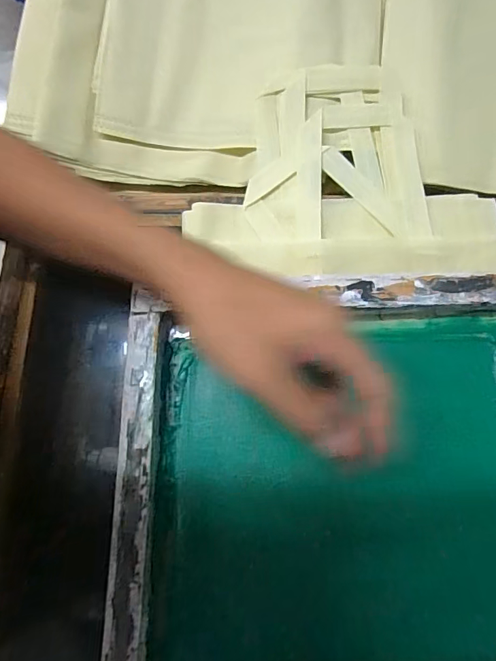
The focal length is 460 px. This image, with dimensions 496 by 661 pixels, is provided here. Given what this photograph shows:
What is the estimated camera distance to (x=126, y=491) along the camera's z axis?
35.8 centimetres

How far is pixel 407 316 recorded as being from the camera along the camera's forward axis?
404 mm

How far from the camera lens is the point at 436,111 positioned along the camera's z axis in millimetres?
442

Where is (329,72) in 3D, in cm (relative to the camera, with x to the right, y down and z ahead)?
(8.5, -27.3, 43.0)

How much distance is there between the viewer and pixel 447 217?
1.338 ft

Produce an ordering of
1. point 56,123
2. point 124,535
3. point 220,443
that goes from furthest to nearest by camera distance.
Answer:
point 56,123 > point 220,443 > point 124,535

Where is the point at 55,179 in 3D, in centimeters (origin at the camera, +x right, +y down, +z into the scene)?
(-12.2, -10.1, 29.0)

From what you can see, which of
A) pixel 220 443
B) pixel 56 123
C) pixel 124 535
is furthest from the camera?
pixel 56 123

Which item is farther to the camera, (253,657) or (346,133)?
(346,133)

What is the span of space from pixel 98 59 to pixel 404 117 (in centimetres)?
32.0

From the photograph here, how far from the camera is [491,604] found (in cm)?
36.4

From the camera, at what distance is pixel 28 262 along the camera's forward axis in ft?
1.406

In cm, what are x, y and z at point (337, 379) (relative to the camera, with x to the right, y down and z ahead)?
(4.8, 2.2, 24.0)

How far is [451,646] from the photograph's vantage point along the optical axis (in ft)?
1.193

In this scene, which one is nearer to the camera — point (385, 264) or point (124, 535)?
point (124, 535)

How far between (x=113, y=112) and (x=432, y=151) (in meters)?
0.332

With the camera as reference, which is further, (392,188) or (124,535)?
(392,188)

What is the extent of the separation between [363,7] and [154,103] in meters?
0.247

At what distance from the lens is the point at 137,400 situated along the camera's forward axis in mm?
369

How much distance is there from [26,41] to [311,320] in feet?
1.832

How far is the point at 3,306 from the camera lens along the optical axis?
1.413 feet

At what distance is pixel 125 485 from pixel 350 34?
46.9 centimetres

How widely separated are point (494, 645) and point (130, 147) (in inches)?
20.90
